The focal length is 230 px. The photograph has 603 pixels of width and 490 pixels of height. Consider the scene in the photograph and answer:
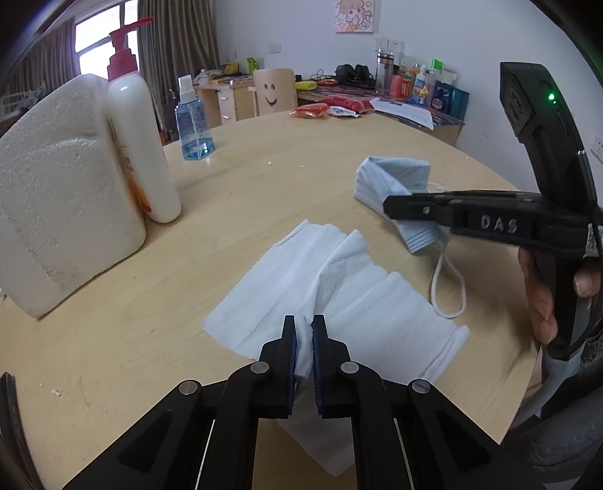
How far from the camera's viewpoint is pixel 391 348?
11.4cm

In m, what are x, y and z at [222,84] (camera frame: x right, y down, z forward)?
(-0.637, -1.394, 1.342)

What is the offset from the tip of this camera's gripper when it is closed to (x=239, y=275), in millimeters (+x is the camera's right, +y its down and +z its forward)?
(-43, -26, 23)

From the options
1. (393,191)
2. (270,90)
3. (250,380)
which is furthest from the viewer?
(270,90)

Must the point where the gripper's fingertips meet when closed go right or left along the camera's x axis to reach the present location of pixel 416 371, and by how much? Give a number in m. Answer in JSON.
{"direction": "right", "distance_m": 0.062}

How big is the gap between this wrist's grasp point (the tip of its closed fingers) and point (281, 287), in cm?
2.6

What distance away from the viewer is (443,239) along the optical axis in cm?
14.7

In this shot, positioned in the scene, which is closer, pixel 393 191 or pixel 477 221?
pixel 477 221

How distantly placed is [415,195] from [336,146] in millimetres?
206

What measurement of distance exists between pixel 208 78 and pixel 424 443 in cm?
271.7

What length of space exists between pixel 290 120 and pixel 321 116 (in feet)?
0.21

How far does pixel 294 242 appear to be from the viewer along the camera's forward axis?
0.17 meters

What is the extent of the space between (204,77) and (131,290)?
2652 millimetres

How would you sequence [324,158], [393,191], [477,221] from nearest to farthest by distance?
[477,221] < [393,191] < [324,158]

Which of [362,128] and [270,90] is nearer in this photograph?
[362,128]

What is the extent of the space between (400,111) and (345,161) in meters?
0.47

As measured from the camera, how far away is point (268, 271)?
0.15 metres

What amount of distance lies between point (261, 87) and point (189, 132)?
2.784 ft

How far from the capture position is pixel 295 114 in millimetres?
408

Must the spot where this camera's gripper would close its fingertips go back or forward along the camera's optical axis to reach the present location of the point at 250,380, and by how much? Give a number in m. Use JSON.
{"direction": "back", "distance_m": 0.062}

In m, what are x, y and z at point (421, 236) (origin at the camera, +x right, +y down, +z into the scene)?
(0.086, -0.019, 0.153)

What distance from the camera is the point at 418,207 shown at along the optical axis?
13.9cm

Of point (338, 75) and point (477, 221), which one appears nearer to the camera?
point (477, 221)

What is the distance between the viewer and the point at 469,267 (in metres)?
0.16

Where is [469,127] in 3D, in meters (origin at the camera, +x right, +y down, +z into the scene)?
(0.730, -0.594, 0.692)

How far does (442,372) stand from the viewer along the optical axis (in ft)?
0.35

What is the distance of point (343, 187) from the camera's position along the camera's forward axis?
22.6 cm
